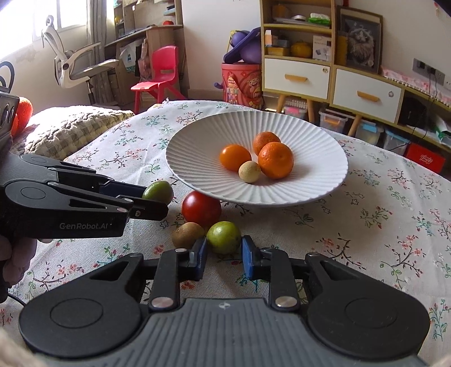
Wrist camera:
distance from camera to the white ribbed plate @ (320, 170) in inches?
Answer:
Looking through the camera, the white ribbed plate @ (320, 170) is about 8.2 inches away.
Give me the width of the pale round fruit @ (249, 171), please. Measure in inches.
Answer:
Side to side, the width of the pale round fruit @ (249, 171) is about 0.9 inches.
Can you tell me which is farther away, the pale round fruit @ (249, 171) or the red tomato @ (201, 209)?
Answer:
Of the pale round fruit @ (249, 171) and the red tomato @ (201, 209), the camera is farther from the pale round fruit.
